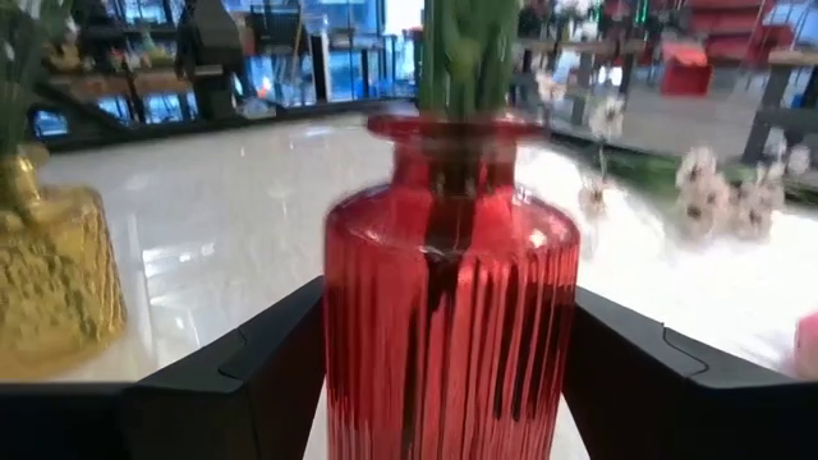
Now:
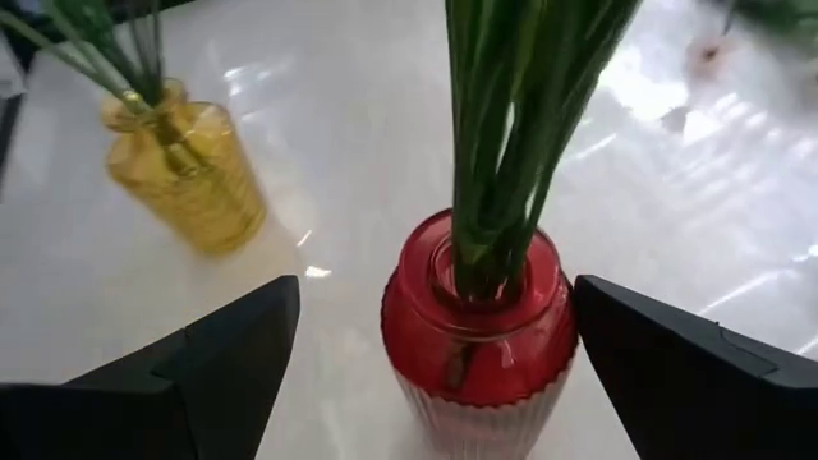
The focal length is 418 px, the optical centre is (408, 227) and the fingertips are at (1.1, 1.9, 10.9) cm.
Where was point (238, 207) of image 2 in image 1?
[79, 305]
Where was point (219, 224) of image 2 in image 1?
[46, 326]
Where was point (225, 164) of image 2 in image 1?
[74, 245]
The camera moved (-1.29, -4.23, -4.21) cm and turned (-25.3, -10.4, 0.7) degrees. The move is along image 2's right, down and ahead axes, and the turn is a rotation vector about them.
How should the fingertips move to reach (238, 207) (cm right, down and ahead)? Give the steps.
Same point in image 1: (79, 305)
Lens distortion: small
Corrected for the turn = (79, 305) rotated by (25.3, 10.4, -0.7) degrees = (184, 122)
Parallax in y = 122 - 207 = -85 px
Pixels from centre = 122 - 227 = -105 px
Depth = (focal length * move down - pixels from centre * move ahead) / parallax = (418 * (-4.23) - (-105) * (-4.21)) / (-85) = (-1768.14 - 442.05) / (-85) = -2210.19 / (-85) = 26.0 cm
Right of the camera = (x - centre x) * depth / focal length = (238 - 408) * 26.0 / 418 = -10.6 cm
Down from the camera = (y - centre y) * depth / focal length = (207 - 227) * 26.0 / 418 = -1.2 cm
From the fingertips = (right, down, depth) - fingertips = (-10.6, -1.2, 26.0) - (1.1, 1.9, 10.9) = (-11.7, -3.1, 15.1) cm
Between the fingers? no
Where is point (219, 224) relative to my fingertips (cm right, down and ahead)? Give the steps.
Same point in image 1: (46, 326)
Lens distortion: small
Corrected for the turn = (46, 326) rotated by (25.3, 10.4, -0.7) degrees = (164, 141)
Parallax in y = 141 - 224 = -83 px
Pixels from centre = 141 - 227 = -86 px
Depth = (focal length * move down - pixels from centre * move ahead) / parallax = (418 * (-4.23) - (-86) * (-4.21)) / (-83) = (-1768.14 - 362.06) / (-83) = -2130.2 / (-83) = 25.7 cm
Right of the camera = (x - centre x) * depth / focal length = (219 - 408) * 25.7 / 418 = -11.6 cm
Down from the camera = (y - centre y) * depth / focal length = (224 - 227) * 25.7 / 418 = -0.2 cm
From the fingertips = (right, down, depth) - fingertips = (-11.6, -0.2, 25.7) - (1.1, 1.9, 10.9) = (-12.7, -2.1, 14.8) cm
Between the fingers? no
